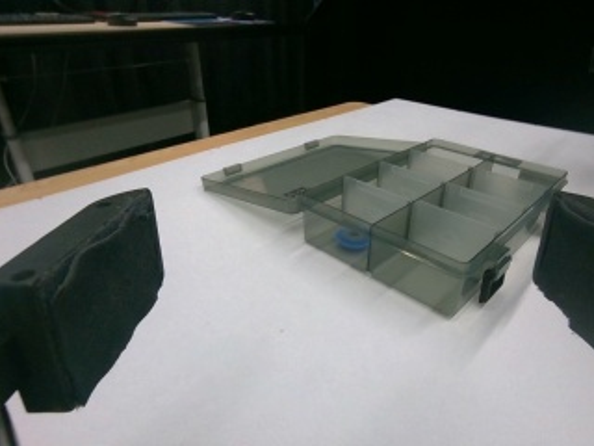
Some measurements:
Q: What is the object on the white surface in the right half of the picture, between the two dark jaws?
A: An open see-through plastic organizer box
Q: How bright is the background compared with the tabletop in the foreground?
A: The background is much darker than the brightly lit tabletop.
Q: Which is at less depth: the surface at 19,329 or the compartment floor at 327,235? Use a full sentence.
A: Of the surface at 19,329 and the compartment floor at 327,235, the shallower in depth is the surface at 19,329.
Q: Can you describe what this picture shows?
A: Two black gripper jaws frame a translucent grey compartment box with its lid open and a small blue object inside, sitting on a white-covered table.
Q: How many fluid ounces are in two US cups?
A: Two US cups equal 16 US fluid ounces.
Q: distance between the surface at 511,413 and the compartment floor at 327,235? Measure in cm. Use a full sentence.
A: Taking depth into account, the surface at 511,413 and the compartment floor at 327,235 are 16 cm apart.
